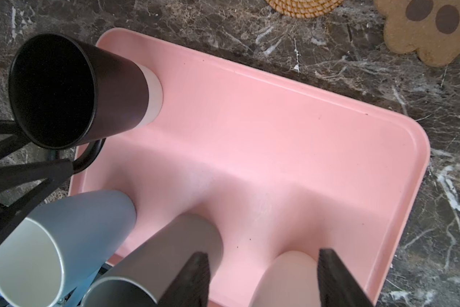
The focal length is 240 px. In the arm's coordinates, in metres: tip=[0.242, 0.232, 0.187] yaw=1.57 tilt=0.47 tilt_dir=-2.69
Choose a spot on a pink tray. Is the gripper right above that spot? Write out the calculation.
Pink tray: at (297, 164)
Spot straight below the gripper: (296, 166)
Offset right in the image ≈ 0.000 m
Offset up in the image ≈ 0.001 m
Image right, in the arm's axes = (cos(yaw), sin(yaw)) = (cos(1.57), sin(1.57)) = (0.001, 1.000)
Image up, in the arm's axes = (-sin(yaw), cos(yaw)) = (-1.000, 0.001)
Move = offset right × image right + offset up × image up = 0.000 × (0.001, 1.000) + 0.001 × (-1.000, 0.001) = (-0.001, 0.000) m
Goal = tip + move = (0.242, 0.232) + (-0.001, 0.000) = (0.241, 0.232) m
Length of the move = √((-0.001)² + 0.000²) = 0.001 m
Lined up (within 0.02 m)? 0.001 < 0.02, so yes
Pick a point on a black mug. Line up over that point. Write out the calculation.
Black mug: at (103, 95)
Spot straight below the gripper: (296, 166)
Offset right in the image ≈ -0.149 m
Offset up in the image ≈ 0.068 m
Image right, in the arm's axes = (cos(yaw), sin(yaw)) = (cos(1.57), sin(1.57)) = (0.001, 1.000)
Image up, in the arm's axes = (-sin(yaw), cos(yaw)) = (-1.000, 0.001)
Move = offset right × image right + offset up × image up = -0.149 × (0.001, 1.000) + 0.068 × (-1.000, 0.001) = (-0.068, -0.149) m
Goal = tip + move = (0.242, 0.232) + (-0.068, -0.149) = (0.174, 0.083) m
Length of the move = √((-0.068)² + (-0.149)²) = 0.164 m
Lined up already (within 0.02 m)? 0.164 ≥ 0.02, so no
